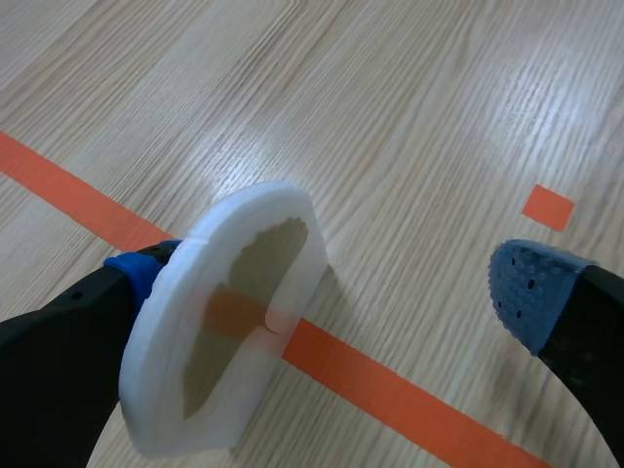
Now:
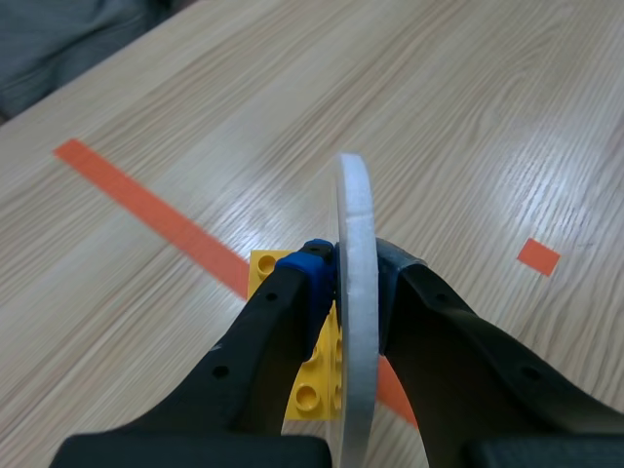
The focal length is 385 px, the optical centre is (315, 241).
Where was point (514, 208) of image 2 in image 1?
[516, 147]
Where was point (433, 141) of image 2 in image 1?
[411, 70]
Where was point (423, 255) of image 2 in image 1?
[407, 218]
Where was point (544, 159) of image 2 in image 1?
[551, 79]
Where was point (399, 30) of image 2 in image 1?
out of view
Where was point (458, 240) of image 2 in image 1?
[449, 195]
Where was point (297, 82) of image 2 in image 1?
[238, 8]
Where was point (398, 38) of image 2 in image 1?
out of view
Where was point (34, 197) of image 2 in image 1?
out of view
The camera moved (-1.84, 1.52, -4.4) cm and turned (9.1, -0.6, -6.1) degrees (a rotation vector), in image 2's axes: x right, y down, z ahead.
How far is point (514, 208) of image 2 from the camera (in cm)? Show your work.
Match in image 1: (516, 147)
Lens distortion: small
Corrected for the turn = (516, 147) rotated by (-9.1, 0.6, 6.1) degrees = (522, 231)
Parallax in y = 231 - 208 = 23 px
Pixels from centre = 231 - 241 = -10 px
Depth = (focal length × move down - pixels from centre × move ahead) / parallax = (385 × 1.52 - (-10) × (-4.4)) / 23 = (585.2 - 44) / 23 = 541.2 / 23 = 23.5 cm
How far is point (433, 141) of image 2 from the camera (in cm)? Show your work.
Match in image 1: (411, 70)
Lens distortion: small
Corrected for the turn = (411, 70) rotated by (-9.1, 0.6, 6.1) degrees = (424, 149)
Parallax in x = 424 - 433 = -9 px, too small to triangulate
Depth by eye ≈ 26.9 cm
